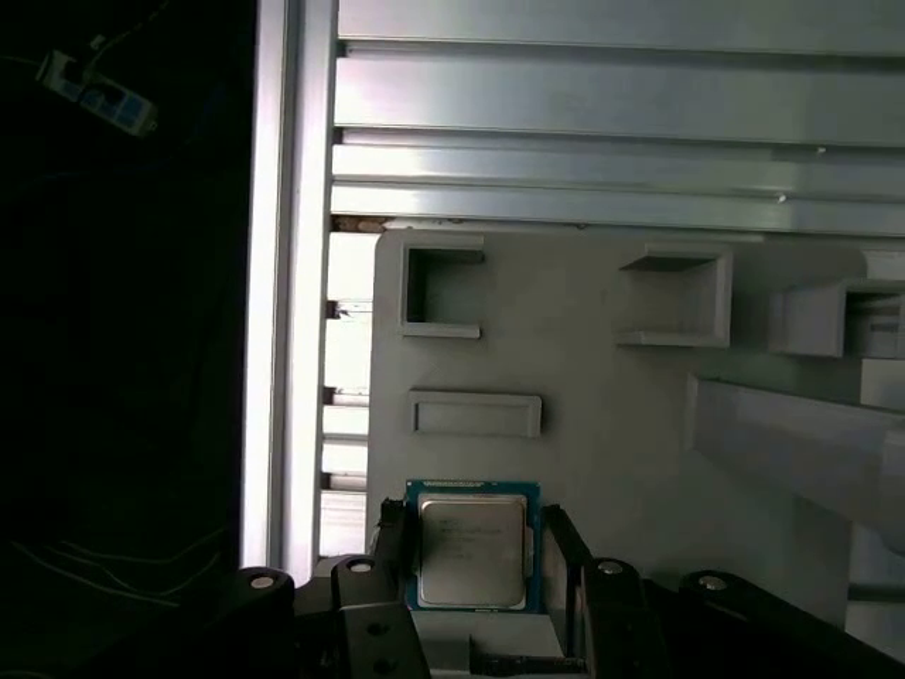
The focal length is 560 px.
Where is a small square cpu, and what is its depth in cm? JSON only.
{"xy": [478, 526], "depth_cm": 15.4}
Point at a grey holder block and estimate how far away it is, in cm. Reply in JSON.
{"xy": [454, 413], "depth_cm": 24.2}
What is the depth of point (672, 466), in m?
0.248
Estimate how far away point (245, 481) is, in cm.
26.0
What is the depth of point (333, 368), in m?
0.261
